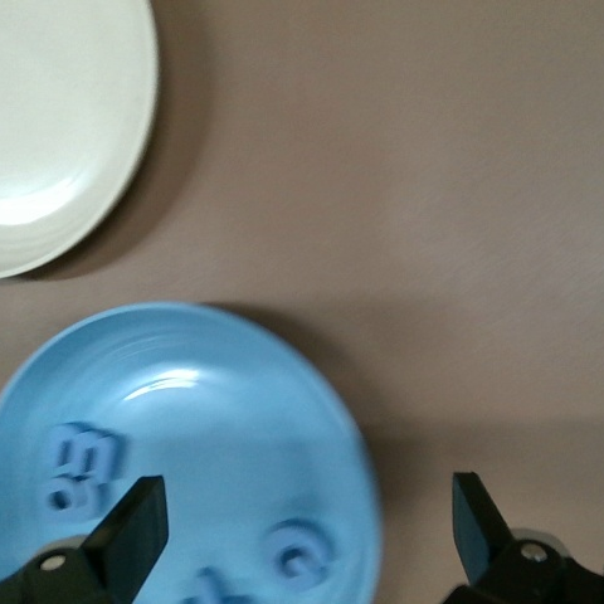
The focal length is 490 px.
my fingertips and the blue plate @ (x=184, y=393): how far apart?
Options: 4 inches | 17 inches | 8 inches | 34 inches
4 inches
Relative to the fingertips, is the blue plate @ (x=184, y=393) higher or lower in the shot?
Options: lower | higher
higher
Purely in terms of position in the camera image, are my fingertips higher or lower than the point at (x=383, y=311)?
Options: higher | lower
lower
